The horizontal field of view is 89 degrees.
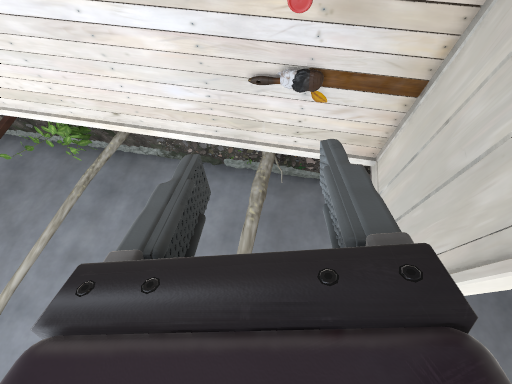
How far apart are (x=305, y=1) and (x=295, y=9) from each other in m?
0.016

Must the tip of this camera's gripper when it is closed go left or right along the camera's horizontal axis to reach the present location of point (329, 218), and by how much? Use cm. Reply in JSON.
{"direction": "right", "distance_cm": 3.1}

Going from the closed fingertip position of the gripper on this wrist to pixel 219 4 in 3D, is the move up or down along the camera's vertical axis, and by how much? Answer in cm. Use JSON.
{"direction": "up", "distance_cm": 41.5}

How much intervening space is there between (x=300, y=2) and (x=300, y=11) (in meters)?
0.011

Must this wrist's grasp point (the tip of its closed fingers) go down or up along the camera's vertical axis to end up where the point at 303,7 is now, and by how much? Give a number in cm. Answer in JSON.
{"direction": "up", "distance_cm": 23.2}

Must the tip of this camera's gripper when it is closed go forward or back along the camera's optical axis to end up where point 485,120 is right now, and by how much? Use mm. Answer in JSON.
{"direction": "forward", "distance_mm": 313}

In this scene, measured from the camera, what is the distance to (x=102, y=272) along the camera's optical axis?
0.232 ft

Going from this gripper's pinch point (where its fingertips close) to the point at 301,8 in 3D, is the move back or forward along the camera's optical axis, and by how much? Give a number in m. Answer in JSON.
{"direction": "forward", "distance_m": 0.196}

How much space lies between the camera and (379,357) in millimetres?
45

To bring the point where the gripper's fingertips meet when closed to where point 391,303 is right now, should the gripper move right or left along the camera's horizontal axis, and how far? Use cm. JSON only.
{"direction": "right", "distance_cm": 2.4}

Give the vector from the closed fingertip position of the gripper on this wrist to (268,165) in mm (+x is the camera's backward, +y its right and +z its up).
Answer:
(-1506, 76, 155)

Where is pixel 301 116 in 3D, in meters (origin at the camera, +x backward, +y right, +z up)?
(-0.861, 0.150, 0.249)

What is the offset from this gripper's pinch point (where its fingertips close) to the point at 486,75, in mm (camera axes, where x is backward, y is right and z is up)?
(-327, 421, 201)

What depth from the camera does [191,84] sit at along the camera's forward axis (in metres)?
0.822

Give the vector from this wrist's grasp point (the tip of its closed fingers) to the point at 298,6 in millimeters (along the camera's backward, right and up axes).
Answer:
(-194, 53, 233)

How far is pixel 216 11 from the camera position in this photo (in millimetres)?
616

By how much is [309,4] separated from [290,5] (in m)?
0.025

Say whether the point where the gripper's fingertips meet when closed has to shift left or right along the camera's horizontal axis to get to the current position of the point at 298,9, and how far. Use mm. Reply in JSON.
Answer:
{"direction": "right", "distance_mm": 54}

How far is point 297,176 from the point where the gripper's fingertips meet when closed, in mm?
2003

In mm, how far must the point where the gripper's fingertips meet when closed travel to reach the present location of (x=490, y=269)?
446
